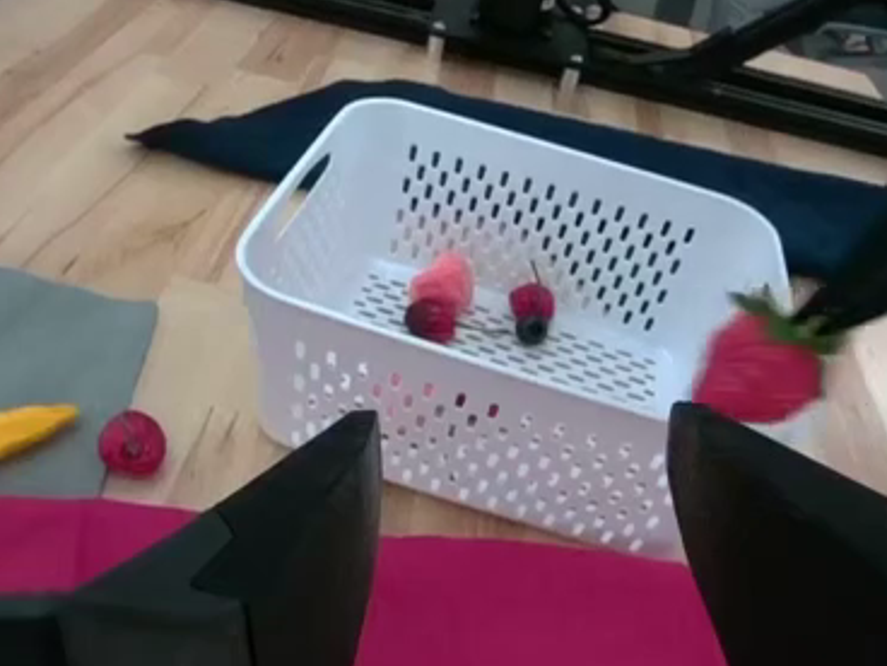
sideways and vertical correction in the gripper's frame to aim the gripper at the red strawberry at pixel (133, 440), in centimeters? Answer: 12.4 to the left / 8.5 down
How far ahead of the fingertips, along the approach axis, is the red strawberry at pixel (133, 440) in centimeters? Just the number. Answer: 14.9
